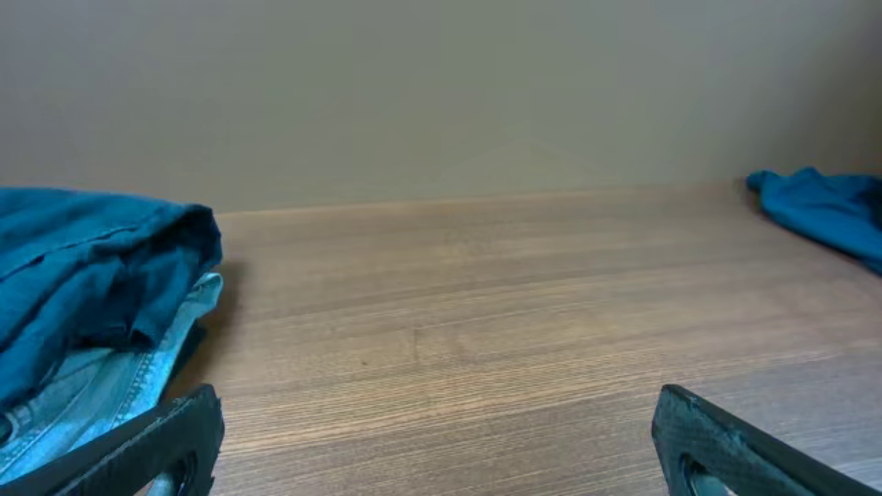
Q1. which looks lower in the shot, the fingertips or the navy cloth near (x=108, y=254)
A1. The fingertips

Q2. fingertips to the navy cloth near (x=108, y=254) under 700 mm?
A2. Yes

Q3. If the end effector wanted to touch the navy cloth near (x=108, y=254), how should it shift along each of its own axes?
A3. Left by 226 mm, down by 63 mm, forward by 197 mm

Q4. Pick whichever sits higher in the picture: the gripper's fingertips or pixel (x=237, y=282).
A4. Pixel (x=237, y=282)

